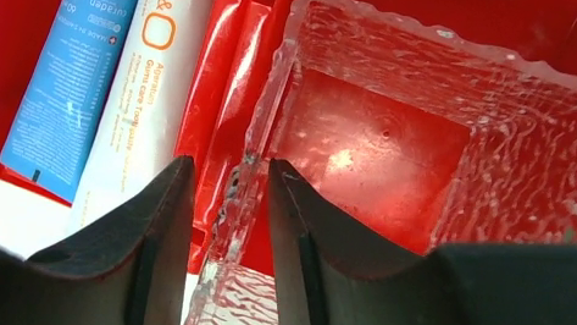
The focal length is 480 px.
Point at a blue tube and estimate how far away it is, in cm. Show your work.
Position in the image: (48, 146)
Endpoints: (55, 21), (122, 44)
Span in pixels = √((122 - 55)² + (44 - 21)²) = 71 px
Real span ≈ 3.1 cm
Depth = focal length × real span / span in pixels = 480 × 3.1 / 71 = 21.0 cm
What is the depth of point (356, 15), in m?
0.120
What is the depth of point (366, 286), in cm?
4.4
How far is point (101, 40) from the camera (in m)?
0.210
